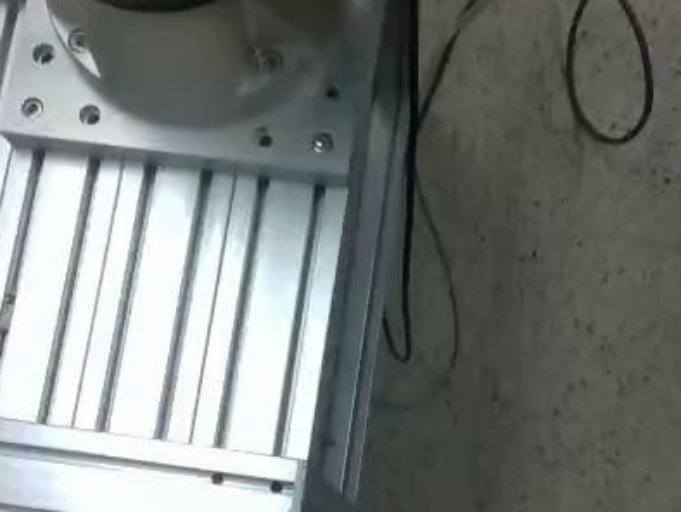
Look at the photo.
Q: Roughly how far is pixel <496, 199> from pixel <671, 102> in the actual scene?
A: 0.28 m
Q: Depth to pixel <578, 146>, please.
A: 1.47 m
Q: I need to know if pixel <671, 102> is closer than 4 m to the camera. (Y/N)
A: Y
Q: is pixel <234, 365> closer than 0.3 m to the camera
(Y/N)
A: N
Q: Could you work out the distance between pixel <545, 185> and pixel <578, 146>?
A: 0.07 m
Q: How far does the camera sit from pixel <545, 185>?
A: 1.46 m
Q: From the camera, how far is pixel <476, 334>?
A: 1.41 m
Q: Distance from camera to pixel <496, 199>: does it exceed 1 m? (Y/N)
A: Y
